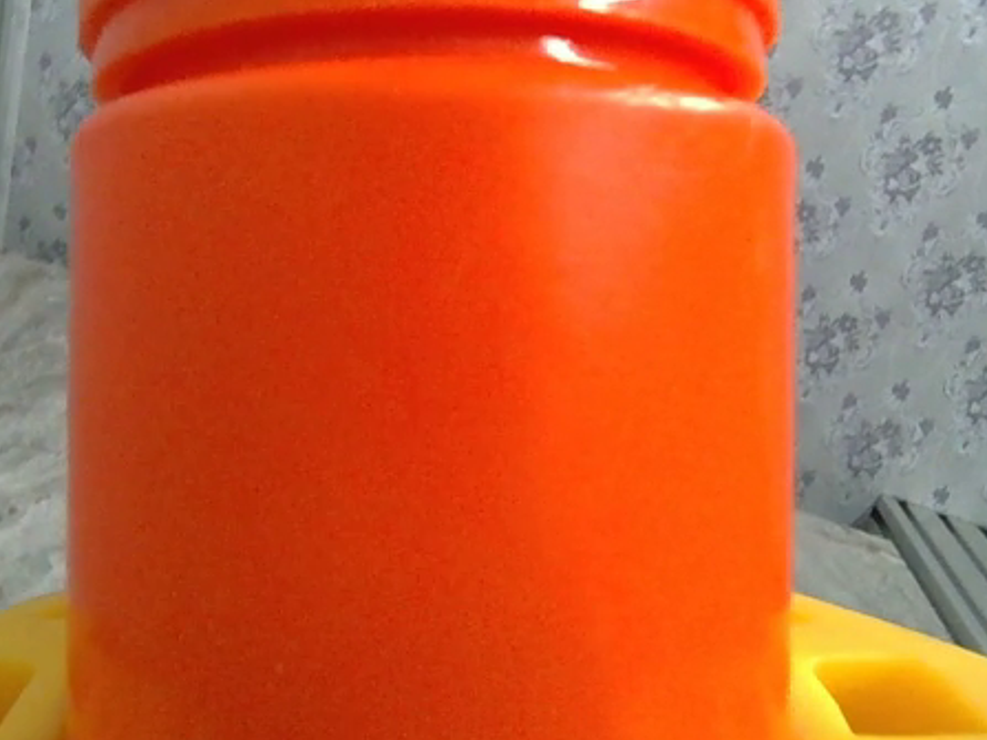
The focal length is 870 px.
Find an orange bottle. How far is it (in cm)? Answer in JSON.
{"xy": [433, 180], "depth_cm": 4.8}
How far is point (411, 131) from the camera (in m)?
0.05
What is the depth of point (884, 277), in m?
0.59
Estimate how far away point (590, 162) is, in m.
0.05
